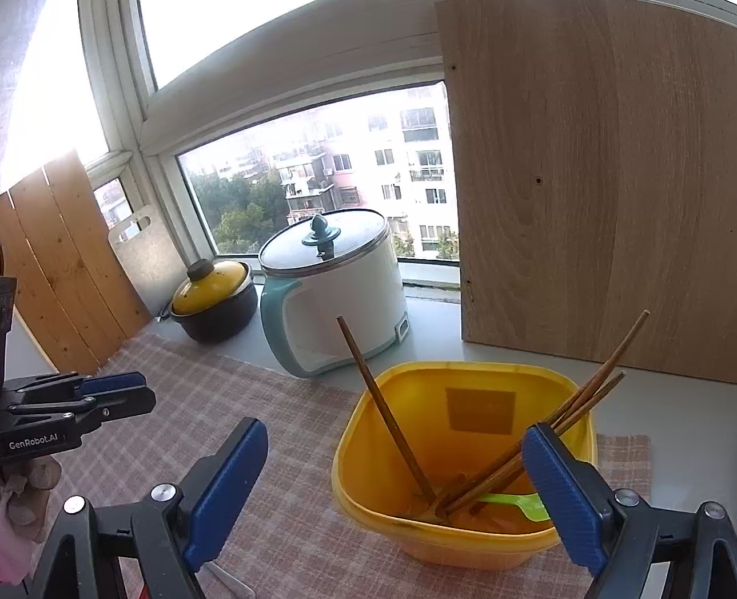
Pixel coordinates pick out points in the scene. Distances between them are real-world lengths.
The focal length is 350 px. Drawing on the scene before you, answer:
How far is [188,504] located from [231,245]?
2.664 ft

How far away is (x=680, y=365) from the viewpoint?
29.1cm

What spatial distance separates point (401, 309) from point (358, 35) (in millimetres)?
362

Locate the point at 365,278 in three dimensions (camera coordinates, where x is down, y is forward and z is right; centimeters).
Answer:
(-2.3, 39.6, -0.4)

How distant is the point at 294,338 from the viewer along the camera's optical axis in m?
0.390

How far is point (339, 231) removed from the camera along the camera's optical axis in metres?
0.432

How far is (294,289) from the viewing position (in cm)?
37.2

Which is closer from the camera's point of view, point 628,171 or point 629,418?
point 628,171

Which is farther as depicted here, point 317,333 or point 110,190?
point 110,190

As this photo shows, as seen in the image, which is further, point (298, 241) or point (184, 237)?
point (184, 237)

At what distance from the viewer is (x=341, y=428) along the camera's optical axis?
0.369 meters

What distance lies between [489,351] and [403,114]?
0.347 meters

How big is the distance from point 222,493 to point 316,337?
33.7cm

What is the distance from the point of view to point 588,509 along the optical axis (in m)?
0.060

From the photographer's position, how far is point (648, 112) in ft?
0.706

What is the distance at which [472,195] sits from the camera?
354 millimetres

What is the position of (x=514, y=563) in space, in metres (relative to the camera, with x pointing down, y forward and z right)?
(0.188, 0.183, 0.103)
